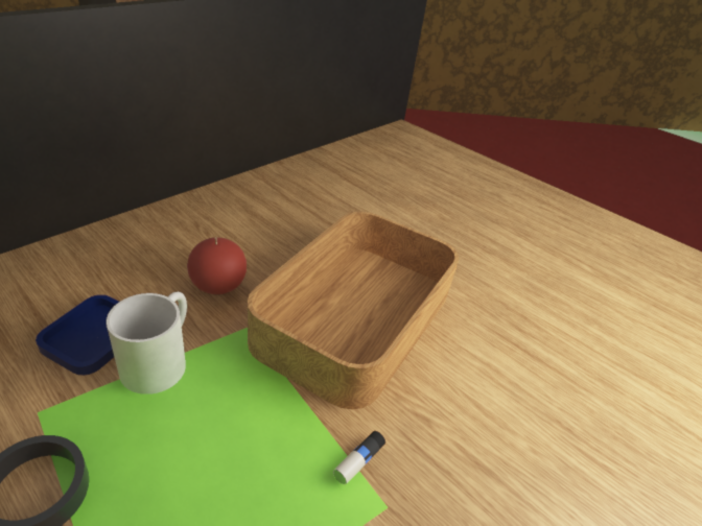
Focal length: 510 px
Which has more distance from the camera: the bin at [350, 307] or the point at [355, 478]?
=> The bin at [350, 307]
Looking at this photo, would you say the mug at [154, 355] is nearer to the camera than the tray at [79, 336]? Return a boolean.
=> True
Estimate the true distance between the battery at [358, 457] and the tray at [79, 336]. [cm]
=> Approx. 37.5 centimeters
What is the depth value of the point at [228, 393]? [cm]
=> Approx. 58.7 centimeters
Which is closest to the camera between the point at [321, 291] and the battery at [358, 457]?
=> The battery at [358, 457]
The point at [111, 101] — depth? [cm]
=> Approx. 73.9 centimeters
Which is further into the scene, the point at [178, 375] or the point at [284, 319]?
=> The point at [284, 319]
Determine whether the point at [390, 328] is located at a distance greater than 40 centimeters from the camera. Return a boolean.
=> True
